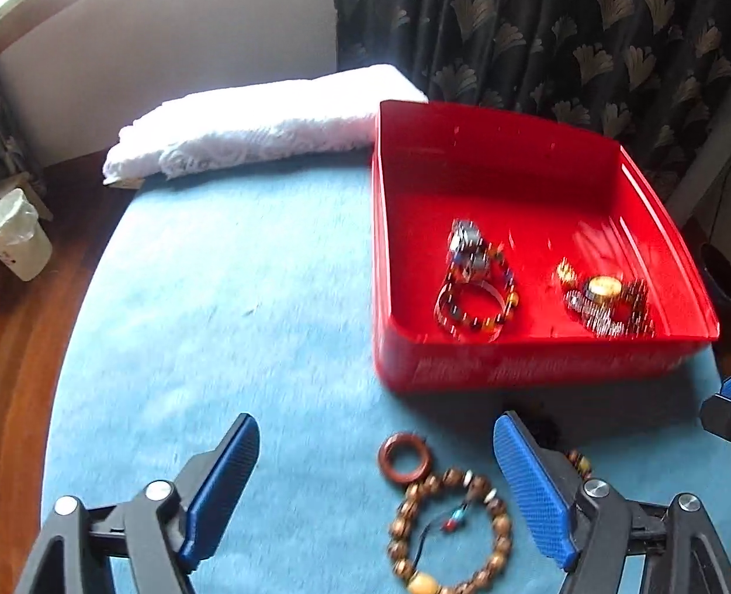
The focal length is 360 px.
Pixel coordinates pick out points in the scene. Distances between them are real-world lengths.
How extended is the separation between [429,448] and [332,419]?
5.9 centimetres

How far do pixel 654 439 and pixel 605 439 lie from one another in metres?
0.053

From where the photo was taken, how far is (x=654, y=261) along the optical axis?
0.248m

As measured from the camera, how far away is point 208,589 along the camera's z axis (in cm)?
13.8

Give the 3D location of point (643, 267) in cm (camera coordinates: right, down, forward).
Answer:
(26.0, -3.3, 26.3)

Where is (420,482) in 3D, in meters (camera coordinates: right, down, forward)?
(0.030, 0.103, 0.179)

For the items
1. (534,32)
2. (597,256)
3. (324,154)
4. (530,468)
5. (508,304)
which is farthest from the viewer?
(534,32)

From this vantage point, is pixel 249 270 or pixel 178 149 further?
pixel 178 149

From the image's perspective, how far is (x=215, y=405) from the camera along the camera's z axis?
0.201m

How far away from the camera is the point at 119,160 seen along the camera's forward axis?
0.296 meters

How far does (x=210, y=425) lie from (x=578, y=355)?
218 mm

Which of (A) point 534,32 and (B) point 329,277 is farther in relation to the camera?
(A) point 534,32

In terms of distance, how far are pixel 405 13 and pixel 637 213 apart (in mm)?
669

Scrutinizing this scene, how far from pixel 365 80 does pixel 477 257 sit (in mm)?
265

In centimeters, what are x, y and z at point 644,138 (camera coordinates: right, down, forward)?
(88.7, -53.2, 80.9)

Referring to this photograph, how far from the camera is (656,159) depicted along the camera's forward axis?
2.762ft

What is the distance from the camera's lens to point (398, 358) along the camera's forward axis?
17.4 centimetres

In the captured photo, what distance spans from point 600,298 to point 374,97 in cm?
29.0

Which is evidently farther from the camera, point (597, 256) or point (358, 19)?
point (358, 19)

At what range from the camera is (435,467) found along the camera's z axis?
18.6 cm

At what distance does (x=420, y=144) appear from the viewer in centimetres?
31.4

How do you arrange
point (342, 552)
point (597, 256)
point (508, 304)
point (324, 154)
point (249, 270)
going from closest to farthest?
1. point (342, 552)
2. point (508, 304)
3. point (249, 270)
4. point (597, 256)
5. point (324, 154)

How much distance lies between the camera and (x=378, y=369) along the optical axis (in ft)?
0.688
